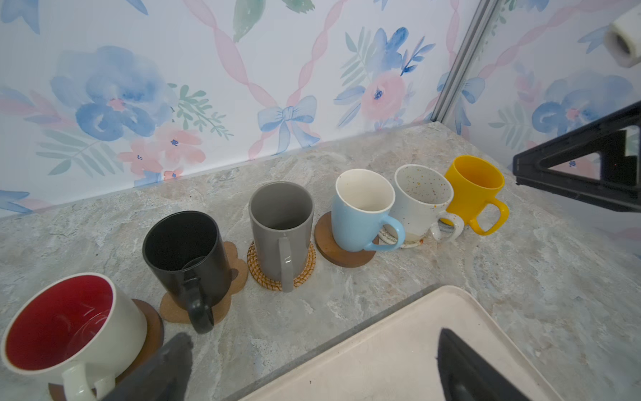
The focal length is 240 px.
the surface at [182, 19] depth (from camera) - 14.4 inches
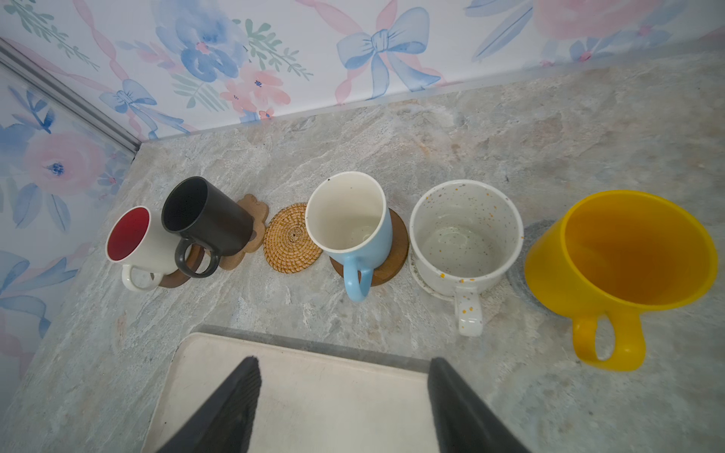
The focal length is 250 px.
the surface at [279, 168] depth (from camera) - 18.2 inches
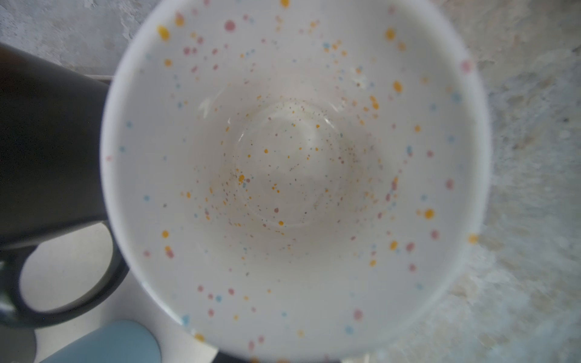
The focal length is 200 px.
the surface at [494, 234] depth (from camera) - 5.3 inches
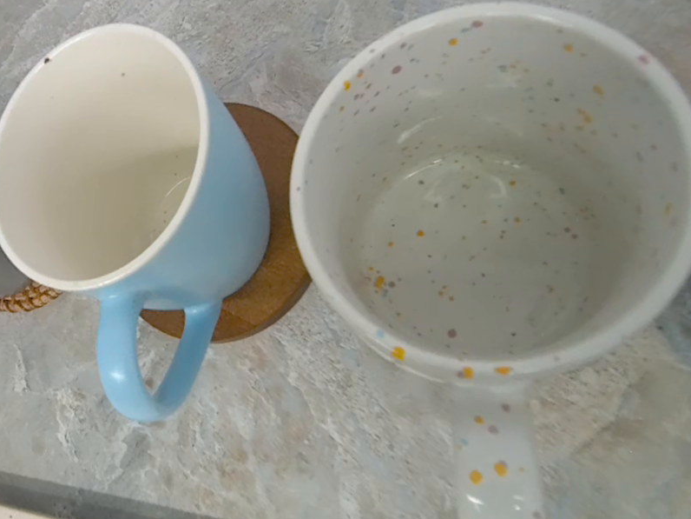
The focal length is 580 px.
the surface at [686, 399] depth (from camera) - 9.5 inches
